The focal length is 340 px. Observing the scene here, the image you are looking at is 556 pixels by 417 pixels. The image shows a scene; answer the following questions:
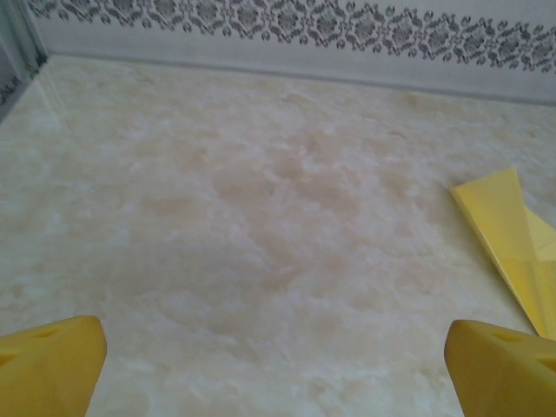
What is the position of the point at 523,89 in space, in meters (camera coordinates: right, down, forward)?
(0.442, -0.214, 0.594)

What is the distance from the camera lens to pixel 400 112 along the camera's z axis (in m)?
0.517

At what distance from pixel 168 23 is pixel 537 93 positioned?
636 millimetres

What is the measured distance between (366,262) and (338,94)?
29.4 cm

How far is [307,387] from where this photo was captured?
0.270 metres

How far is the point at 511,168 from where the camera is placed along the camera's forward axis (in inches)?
14.08

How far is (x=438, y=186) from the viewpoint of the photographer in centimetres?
42.7

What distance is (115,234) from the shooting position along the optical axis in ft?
1.098

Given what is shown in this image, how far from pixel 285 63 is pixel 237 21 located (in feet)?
0.320

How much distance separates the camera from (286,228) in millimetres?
361

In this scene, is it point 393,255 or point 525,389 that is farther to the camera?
point 393,255

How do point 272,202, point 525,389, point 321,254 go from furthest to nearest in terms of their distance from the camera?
point 272,202 → point 321,254 → point 525,389

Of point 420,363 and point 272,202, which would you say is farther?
point 272,202

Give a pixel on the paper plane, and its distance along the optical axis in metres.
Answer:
(512, 242), 0.346 metres

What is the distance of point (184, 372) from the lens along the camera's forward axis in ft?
0.874

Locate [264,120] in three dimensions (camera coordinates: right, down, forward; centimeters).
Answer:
(-1.1, -12.4, 46.7)

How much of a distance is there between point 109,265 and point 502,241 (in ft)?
1.276

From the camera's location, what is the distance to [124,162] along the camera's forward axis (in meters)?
0.394
